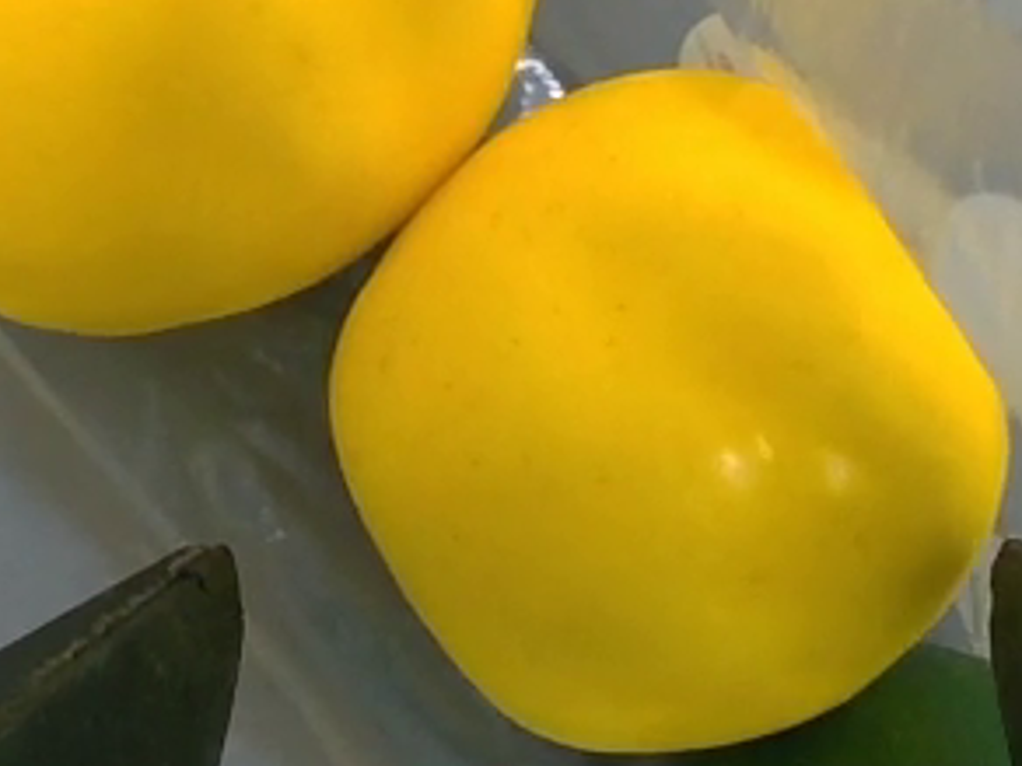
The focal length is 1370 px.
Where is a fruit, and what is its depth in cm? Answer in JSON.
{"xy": [670, 431], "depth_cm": 14.0}
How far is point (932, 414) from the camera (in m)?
0.145
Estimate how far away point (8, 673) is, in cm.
10.6
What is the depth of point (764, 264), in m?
0.144
